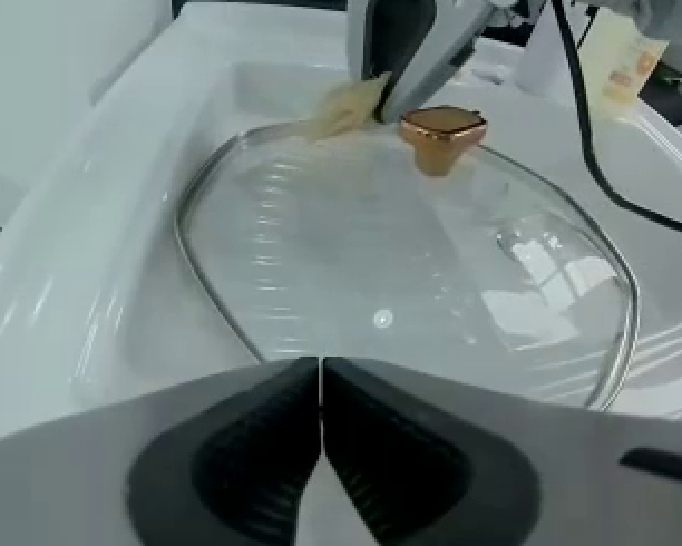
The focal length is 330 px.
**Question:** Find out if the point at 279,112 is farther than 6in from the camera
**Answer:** yes

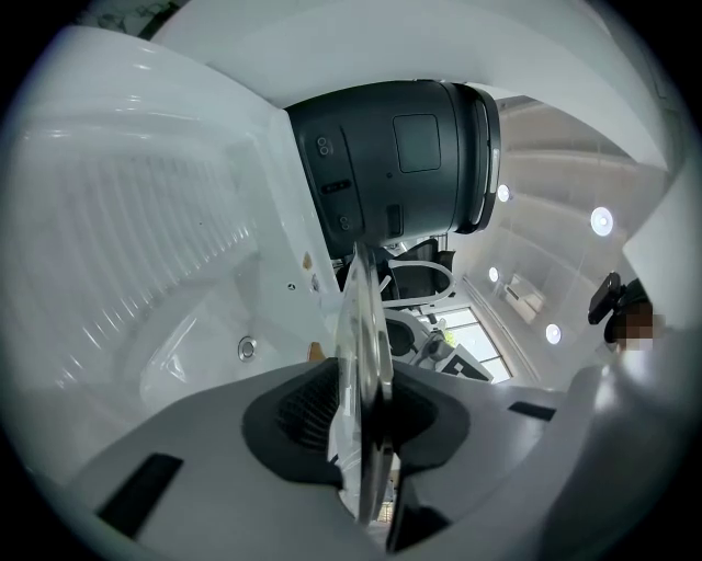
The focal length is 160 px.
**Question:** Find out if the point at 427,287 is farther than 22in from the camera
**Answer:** yes

